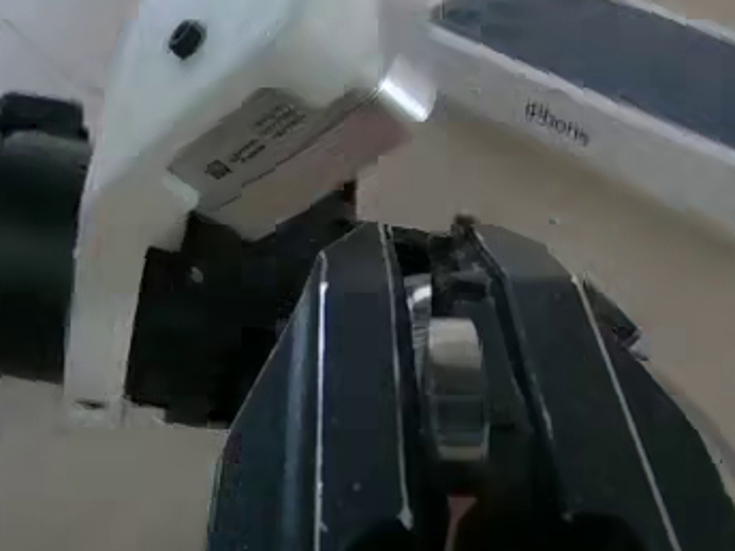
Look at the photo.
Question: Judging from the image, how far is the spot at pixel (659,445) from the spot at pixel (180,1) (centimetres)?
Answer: About 10.0 centimetres

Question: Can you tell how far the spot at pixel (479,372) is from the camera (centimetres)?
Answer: About 6.9 centimetres

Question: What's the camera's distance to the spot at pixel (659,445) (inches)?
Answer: About 2.6 inches

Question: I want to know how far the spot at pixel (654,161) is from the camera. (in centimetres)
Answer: About 30.5 centimetres

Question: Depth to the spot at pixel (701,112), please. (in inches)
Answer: About 12.2 inches

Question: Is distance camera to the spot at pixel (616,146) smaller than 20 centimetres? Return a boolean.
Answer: False

